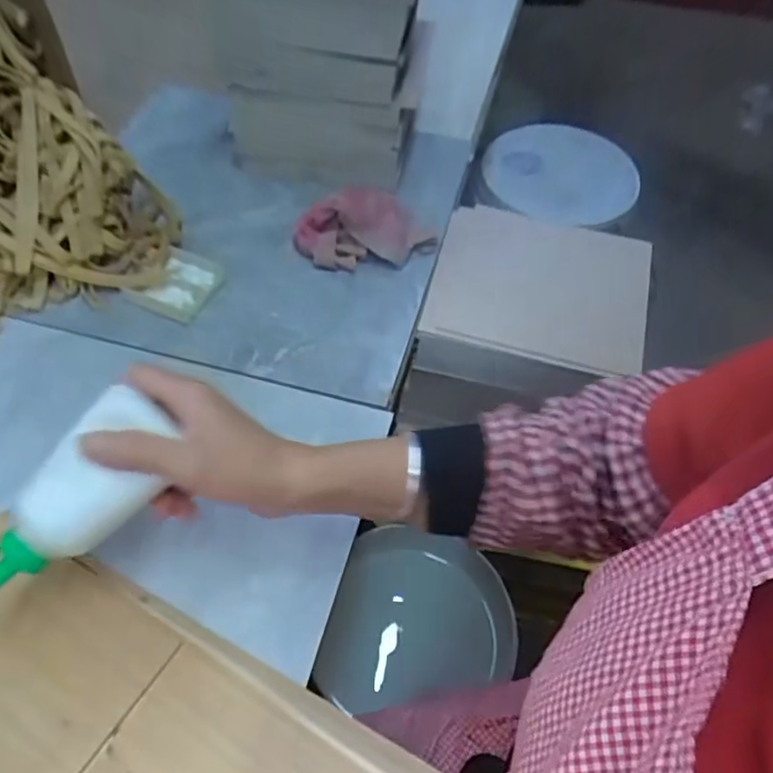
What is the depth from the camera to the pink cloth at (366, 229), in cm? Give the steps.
Opposite edges: (295, 247), (436, 236)
Actual size parallel to the image plane ≈ 13.8 cm
Apparent size = √((436 - 295)² + (247 - 236)²) = 141 px
Focal length ≈ 630 px
Distance = focal length · actual size / apparent size = 630 · 13.8 / 141 = 61.7 cm
